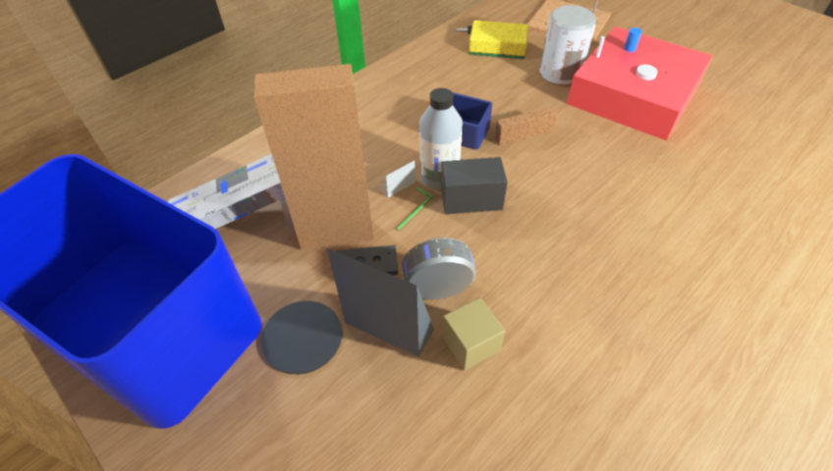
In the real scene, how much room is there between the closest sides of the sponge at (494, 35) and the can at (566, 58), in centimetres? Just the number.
3.8
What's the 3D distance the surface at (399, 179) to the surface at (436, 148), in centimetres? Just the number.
7.5
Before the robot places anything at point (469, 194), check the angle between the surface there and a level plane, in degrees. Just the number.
90
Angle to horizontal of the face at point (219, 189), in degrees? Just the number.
16
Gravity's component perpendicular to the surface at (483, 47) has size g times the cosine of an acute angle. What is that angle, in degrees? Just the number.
89
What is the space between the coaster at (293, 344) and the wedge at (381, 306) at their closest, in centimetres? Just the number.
0.5
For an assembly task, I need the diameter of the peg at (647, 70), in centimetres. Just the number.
3.0
